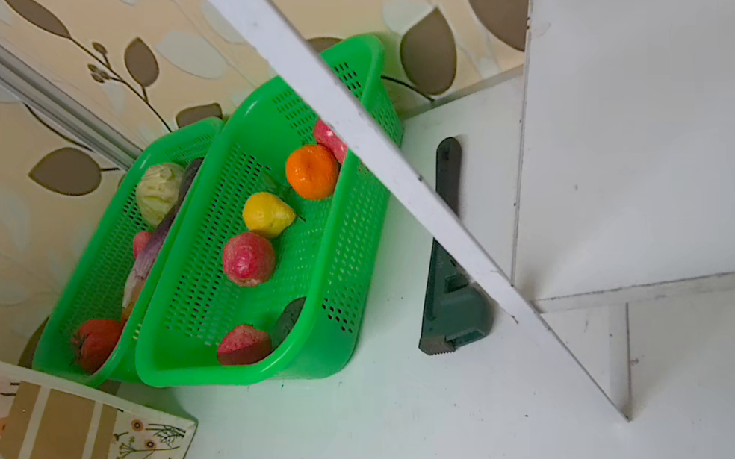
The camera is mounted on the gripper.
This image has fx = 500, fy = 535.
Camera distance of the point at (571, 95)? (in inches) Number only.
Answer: 9.5
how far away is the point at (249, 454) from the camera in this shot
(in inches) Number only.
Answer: 19.4
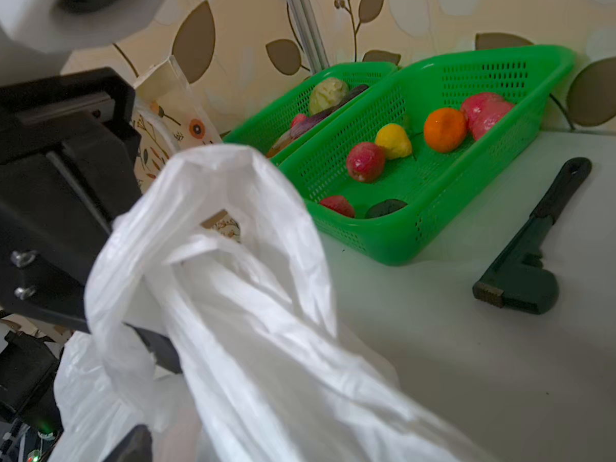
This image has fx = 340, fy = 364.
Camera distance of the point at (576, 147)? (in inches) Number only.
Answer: 18.9
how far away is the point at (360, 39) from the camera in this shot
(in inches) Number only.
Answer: 28.9
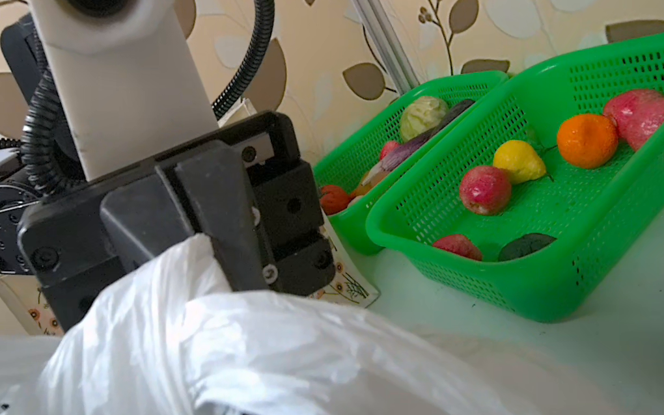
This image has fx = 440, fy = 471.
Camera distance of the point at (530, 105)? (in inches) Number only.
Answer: 26.0
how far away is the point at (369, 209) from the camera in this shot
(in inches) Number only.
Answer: 24.0
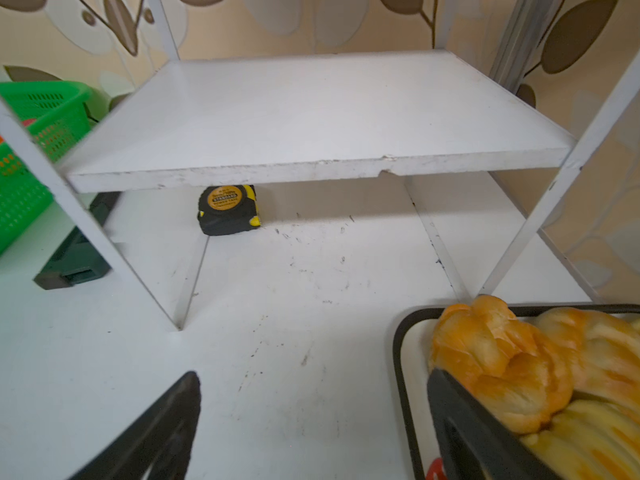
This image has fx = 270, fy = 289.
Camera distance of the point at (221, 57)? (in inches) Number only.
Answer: 16.7
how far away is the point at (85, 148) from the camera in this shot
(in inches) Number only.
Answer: 6.1
